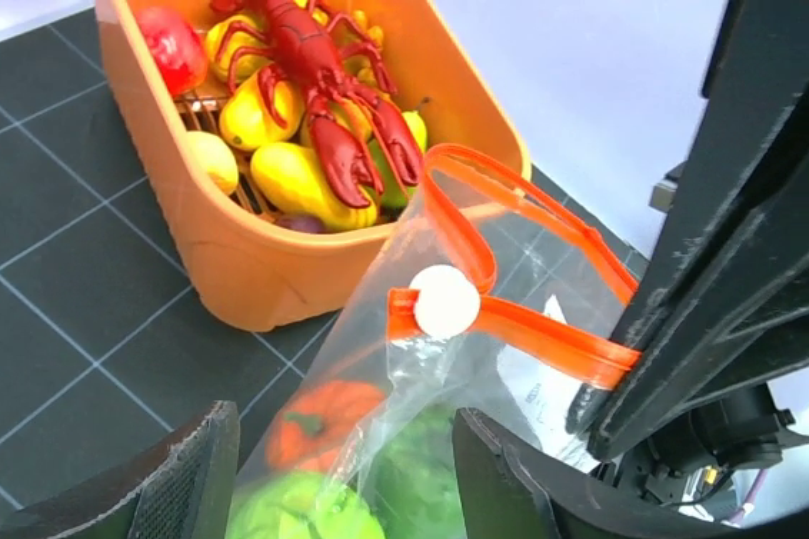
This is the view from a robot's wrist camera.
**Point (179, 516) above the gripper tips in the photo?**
No.

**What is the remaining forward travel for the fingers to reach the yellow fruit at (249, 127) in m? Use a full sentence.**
The forward offset of the yellow fruit at (249, 127) from the gripper's fingertips along the tool axis is 0.384 m.

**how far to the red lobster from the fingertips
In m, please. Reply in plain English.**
Straight-line range from the fingertips to the red lobster: 0.425 m.

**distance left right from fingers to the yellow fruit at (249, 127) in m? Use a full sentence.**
The side offset from the fingertips to the yellow fruit at (249, 127) works out to 0.089 m to the left.

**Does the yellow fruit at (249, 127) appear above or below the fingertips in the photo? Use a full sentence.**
In the photo, the yellow fruit at (249, 127) is above the fingertips.

